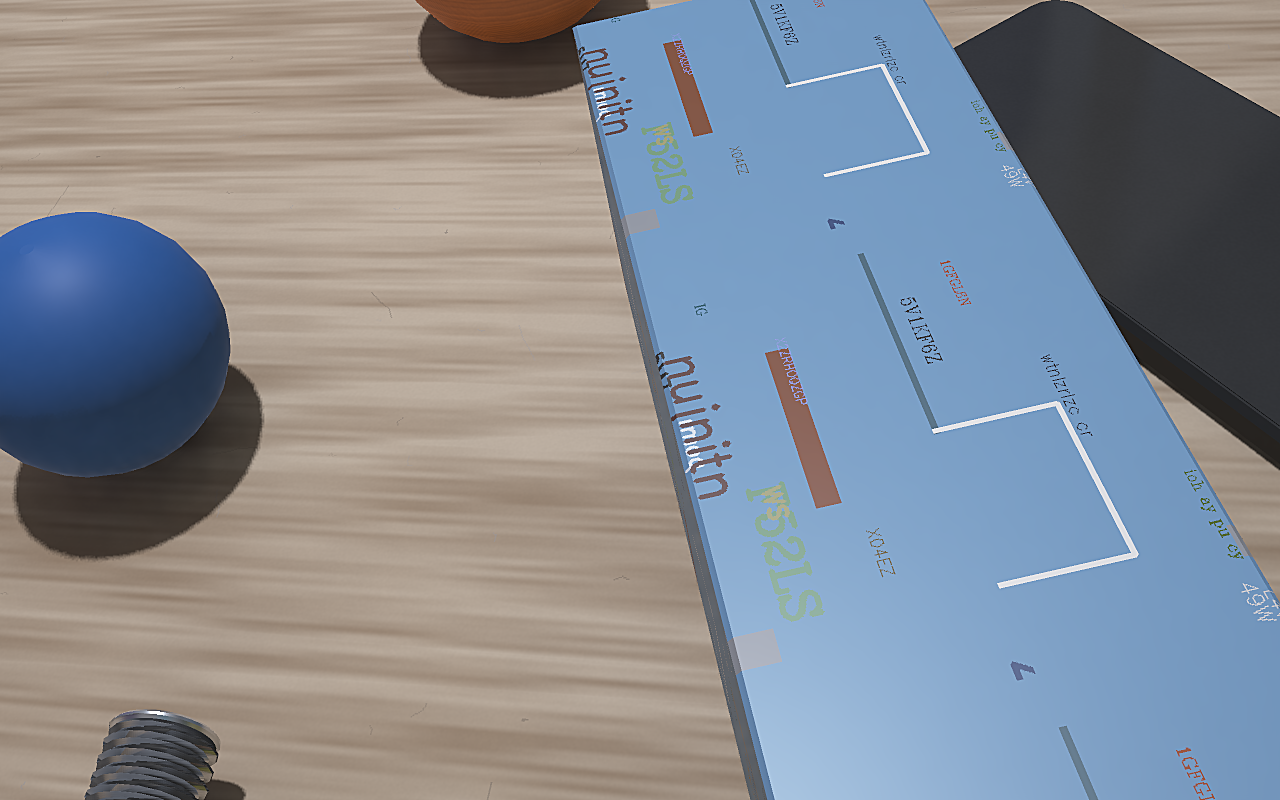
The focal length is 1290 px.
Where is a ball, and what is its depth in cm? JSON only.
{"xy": [104, 344], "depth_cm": 25.4}
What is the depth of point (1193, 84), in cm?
31.5
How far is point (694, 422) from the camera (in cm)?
18.5
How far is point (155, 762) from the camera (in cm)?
21.8
